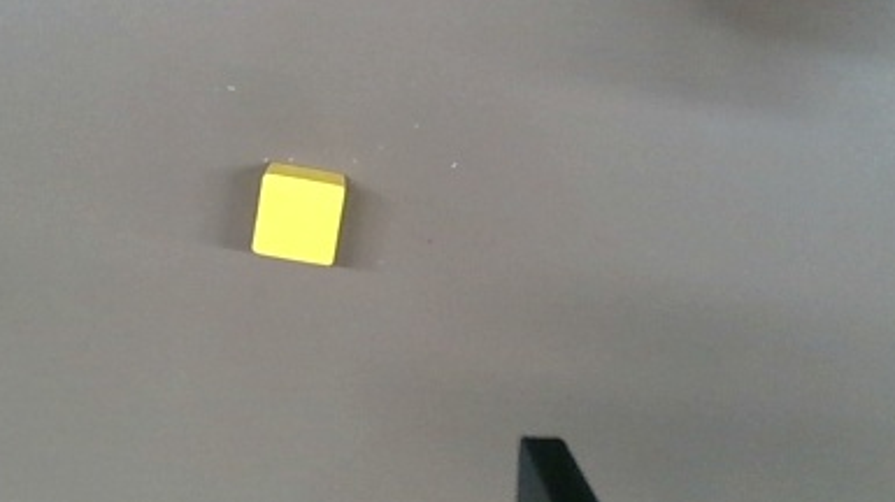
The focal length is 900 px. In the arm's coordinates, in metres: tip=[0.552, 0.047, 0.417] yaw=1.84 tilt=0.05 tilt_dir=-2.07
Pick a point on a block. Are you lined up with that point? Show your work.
Block: pixel (298, 219)
Going straight down, the gripper lands at: (321, 179)
Gap right in the image ≈ -0.013 m
Gap up in the image ≈ -0.022 m
Image right, in the arm's axes = (cos(yaw), sin(yaw)) = (cos(1.84), sin(1.84)) = (-0.266, 0.964)
Image up, in the arm's axes = (-sin(yaw), cos(yaw)) = (-0.964, -0.266)
Move = gap right · image right + gap up · image up = -0.013 · (-0.266, 0.964) + (-0.022) · (-0.964, -0.266) = (0.025, -0.007) m
Target = tip + move = (0.552, 0.047) + (0.025, -0.007) = (0.577, 0.040) m
Length of the move = √(0.025² + (-0.007)²) = 0.026 m
Lined up (within 0.02 m)? 0.026 ≥ 0.02, so no
